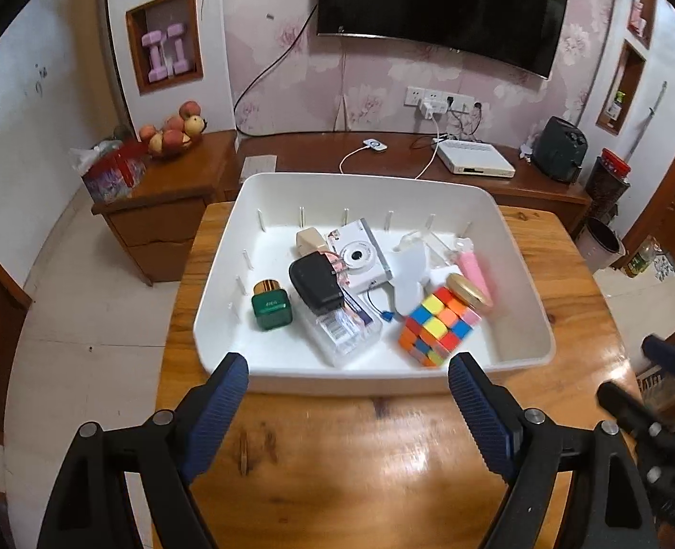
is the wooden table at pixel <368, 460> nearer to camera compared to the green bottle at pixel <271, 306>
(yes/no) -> yes
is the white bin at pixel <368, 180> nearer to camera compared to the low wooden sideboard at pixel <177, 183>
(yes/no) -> yes
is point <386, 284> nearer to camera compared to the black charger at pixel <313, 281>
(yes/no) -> no
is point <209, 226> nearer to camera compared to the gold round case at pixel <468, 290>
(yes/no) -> no
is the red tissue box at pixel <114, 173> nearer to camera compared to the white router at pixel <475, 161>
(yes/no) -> yes
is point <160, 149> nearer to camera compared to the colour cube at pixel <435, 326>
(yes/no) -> no
